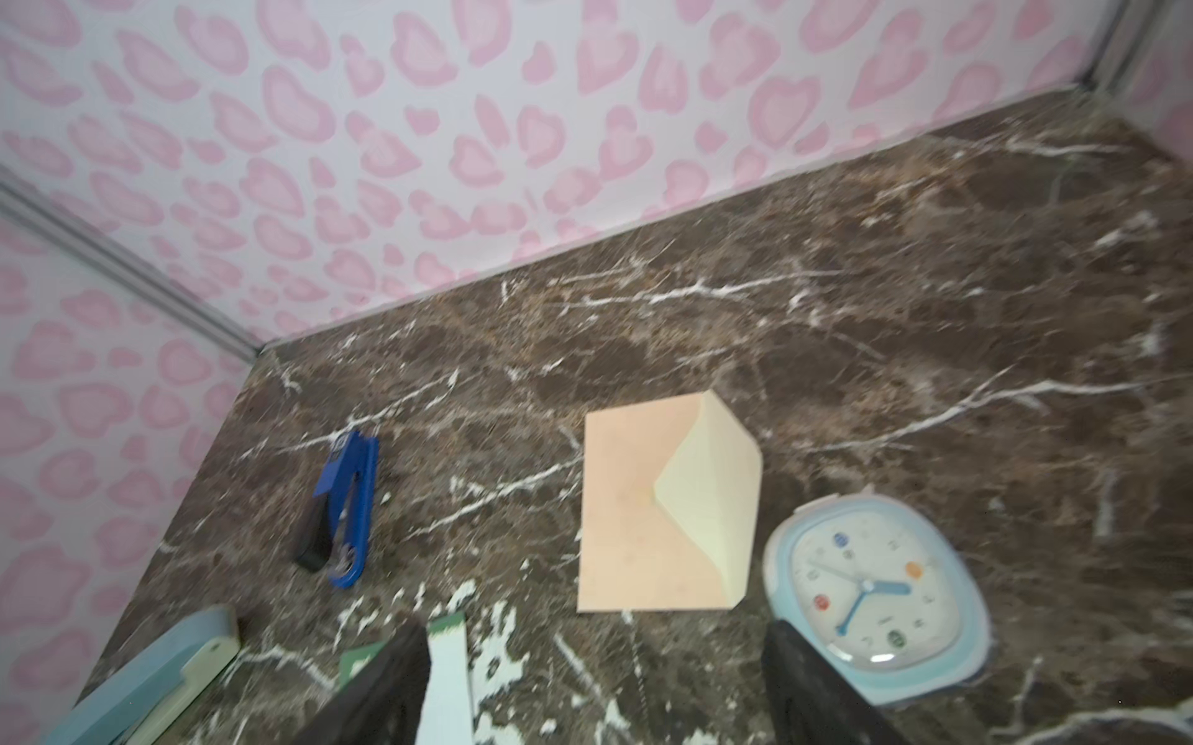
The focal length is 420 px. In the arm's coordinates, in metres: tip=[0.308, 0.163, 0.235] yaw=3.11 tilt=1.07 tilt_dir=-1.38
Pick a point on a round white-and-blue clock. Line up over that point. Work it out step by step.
Round white-and-blue clock: at (872, 585)
Spot straight below the gripper: (720, 636)
Error right in the picture ≈ 0.091 m
Error up in the picture ≈ 0.022 m
Picture right, in the arm's axes = (cos(yaw), sin(yaw)) = (cos(3.11), sin(3.11)) = (-1.000, 0.032)
Picture up, in the arm's axes = (-sin(yaw), cos(yaw)) = (-0.032, -1.000)
Move = error right × picture right + error up × picture up = 0.091 × (-1.000, 0.032) + 0.022 × (-0.032, -1.000) = (-0.092, -0.019) m
New position = tip + move = (0.308, 0.163) + (-0.092, -0.019) = (0.216, 0.144) m
Distance to move = √((-0.092)² + (-0.019)²) = 0.094 m
Lined up to begin with (within 0.02 m)? 0.094 ≥ 0.02, so no
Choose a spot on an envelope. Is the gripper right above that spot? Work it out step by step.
Envelope: at (673, 459)
Spot straight below the gripper: (720, 636)
Error right in the picture ≈ -0.020 m
Error up in the picture ≈ 0.121 m
Picture right, in the arm's axes = (cos(yaw), sin(yaw)) = (cos(3.11), sin(3.11)) = (-1.000, 0.032)
Picture up, in the arm's axes = (-sin(yaw), cos(yaw)) = (-0.032, -1.000)
Move = error right × picture right + error up × picture up = -0.020 × (-1.000, 0.032) + 0.121 × (-0.032, -1.000) = (0.016, -0.122) m
New position = tip + move = (0.308, 0.163) + (0.016, -0.122) = (0.324, 0.041) m
Distance to move = √(0.016² + (-0.122)²) = 0.123 m
Lined up (within 0.02 m)? 0.123 ≥ 0.02, so no
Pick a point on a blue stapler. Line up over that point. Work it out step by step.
Blue stapler: at (337, 516)
Spot straight below the gripper: (720, 636)
Error right in the picture ≈ -0.344 m
Error up in the picture ≈ 0.099 m
Picture right, in the arm's axes = (cos(yaw), sin(yaw)) = (cos(3.11), sin(3.11)) = (-1.000, 0.032)
Picture up, in the arm's axes = (-sin(yaw), cos(yaw)) = (-0.032, -1.000)
Move = error right × picture right + error up × picture up = -0.344 × (-1.000, 0.032) + 0.099 × (-0.032, -1.000) = (0.341, -0.110) m
New position = tip + move = (0.308, 0.163) + (0.341, -0.110) = (0.649, 0.053) m
Distance to move = √(0.341² + (-0.110)²) = 0.358 m
Lined up to begin with (within 0.02 m)? 0.358 ≥ 0.02, so no
